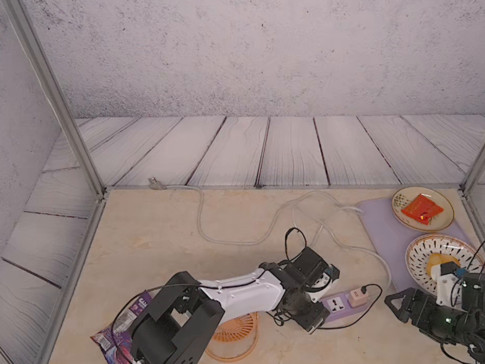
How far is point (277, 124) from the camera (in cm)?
109.6
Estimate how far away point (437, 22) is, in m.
0.891
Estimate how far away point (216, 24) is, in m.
0.893
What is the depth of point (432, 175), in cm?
124.2
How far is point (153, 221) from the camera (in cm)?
116.0
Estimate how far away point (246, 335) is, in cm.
87.6
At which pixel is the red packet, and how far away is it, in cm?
(423, 208), 114.3 cm
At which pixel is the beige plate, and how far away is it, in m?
(439, 221), 1.126 m
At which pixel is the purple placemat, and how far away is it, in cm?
(391, 239), 109.3 cm
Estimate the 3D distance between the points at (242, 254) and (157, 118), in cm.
44.5
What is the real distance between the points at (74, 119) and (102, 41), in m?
0.251
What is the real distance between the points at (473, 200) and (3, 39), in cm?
134.3
